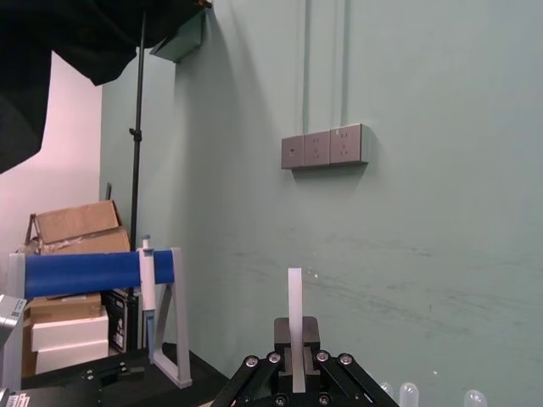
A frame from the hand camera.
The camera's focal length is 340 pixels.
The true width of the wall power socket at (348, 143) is 9.0 centimetres.
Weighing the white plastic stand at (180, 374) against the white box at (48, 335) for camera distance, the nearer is the white plastic stand.
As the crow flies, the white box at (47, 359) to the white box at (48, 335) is 10.4 centimetres.
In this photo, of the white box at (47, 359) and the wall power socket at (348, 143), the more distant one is the white box.
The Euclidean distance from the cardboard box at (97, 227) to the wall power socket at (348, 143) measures 142.9 centimetres.
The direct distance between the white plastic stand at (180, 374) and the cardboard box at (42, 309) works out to 122.4 centimetres.
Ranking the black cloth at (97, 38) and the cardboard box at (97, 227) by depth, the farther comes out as the cardboard box.
